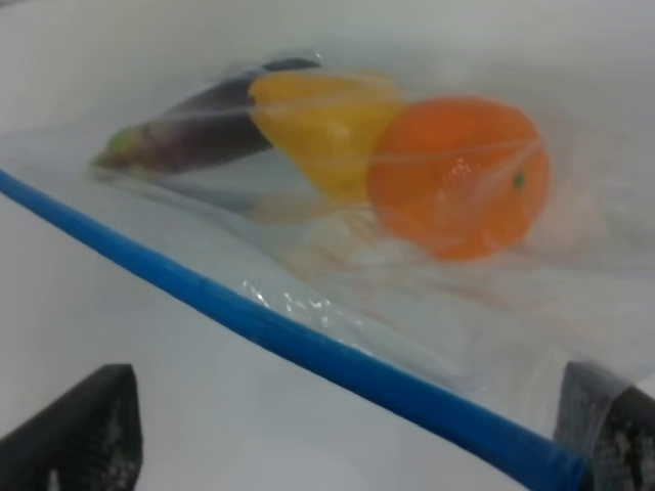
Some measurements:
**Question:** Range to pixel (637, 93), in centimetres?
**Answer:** 28.1cm.

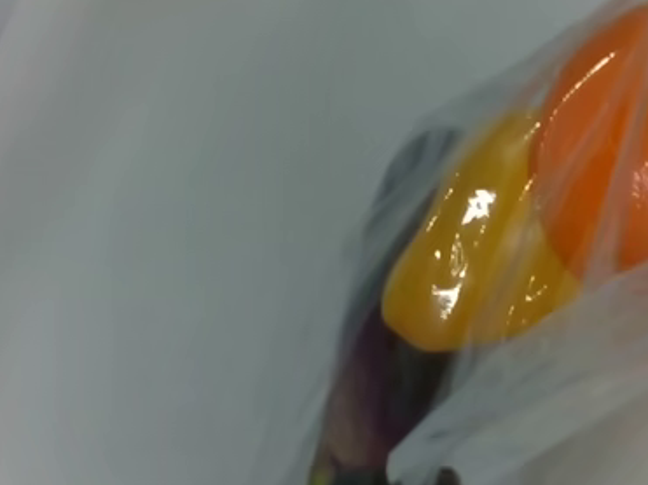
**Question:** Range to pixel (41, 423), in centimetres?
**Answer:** 53.9cm.

